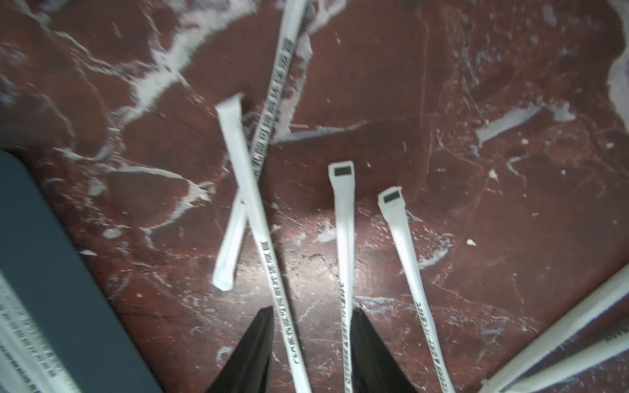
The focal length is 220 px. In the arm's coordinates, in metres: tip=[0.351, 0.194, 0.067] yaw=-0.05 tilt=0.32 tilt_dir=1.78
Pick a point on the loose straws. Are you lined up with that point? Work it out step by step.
Loose straws: at (344, 238)
Going straight down, the gripper lands at: (318, 260)
Offset right in the image ≈ 0.017 m
Offset up in the image ≈ 0.017 m
Image right, in the arm's axes = (cos(yaw), sin(yaw)) = (cos(-0.05), sin(-0.05)) = (0.999, -0.050)
Image up, in the arm's axes = (-sin(yaw), cos(yaw)) = (0.050, 0.999)
Move = offset right × image right + offset up × image up = 0.017 × (0.999, -0.050) + 0.017 × (0.050, 0.999) = (0.018, 0.016) m
Goal = tip + move = (0.351, 0.194) + (0.018, 0.016) = (0.369, 0.210) m
Length of the move = √(0.018² + 0.016²) = 0.024 m
Lined up (within 0.02 m)? 0.024 ≥ 0.02, so no
